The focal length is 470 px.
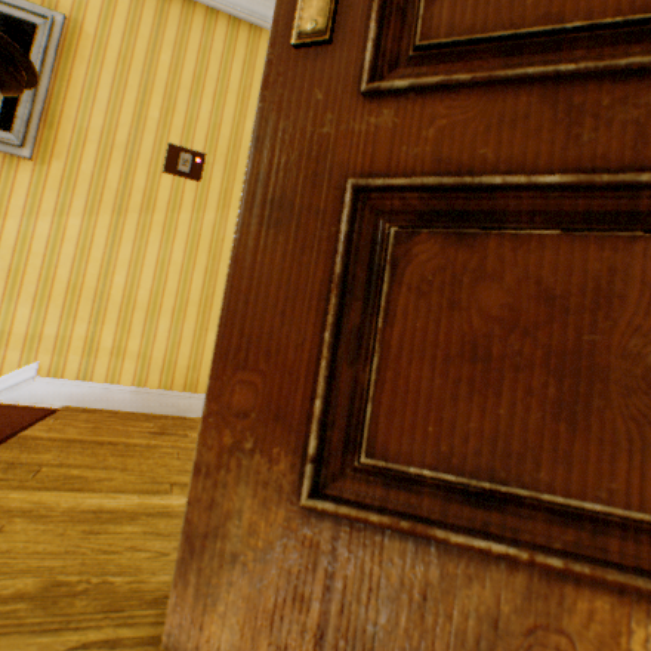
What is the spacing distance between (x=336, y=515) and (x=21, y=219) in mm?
3258

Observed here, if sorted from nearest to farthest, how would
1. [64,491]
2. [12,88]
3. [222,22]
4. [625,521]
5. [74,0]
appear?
[625,521], [64,491], [12,88], [74,0], [222,22]

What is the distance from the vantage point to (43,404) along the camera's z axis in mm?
3071

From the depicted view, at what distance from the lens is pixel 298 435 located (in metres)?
0.69

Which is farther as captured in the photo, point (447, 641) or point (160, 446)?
point (160, 446)

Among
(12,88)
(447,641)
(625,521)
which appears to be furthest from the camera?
(12,88)

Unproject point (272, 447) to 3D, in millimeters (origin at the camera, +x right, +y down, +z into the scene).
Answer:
(-73, 177, 705)

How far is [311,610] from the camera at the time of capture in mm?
646

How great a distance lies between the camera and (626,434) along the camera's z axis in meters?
0.51

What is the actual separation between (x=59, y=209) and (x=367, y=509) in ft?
10.7

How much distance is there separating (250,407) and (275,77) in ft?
1.81

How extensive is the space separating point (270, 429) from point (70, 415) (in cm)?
250

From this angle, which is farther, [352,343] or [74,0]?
[74,0]

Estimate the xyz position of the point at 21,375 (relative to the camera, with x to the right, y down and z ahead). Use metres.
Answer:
(-1.84, 0.30, 3.08)

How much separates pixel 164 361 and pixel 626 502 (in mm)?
3161

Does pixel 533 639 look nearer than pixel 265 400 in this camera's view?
Yes

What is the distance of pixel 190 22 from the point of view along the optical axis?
3.48 meters

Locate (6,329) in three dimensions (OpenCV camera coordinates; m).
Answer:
(-1.93, 0.02, 3.07)

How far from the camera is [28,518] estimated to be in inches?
46.5

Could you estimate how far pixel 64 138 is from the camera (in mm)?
3211

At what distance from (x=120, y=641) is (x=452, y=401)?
1.99 ft

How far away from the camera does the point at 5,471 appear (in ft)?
5.08

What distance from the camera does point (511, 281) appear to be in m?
0.59
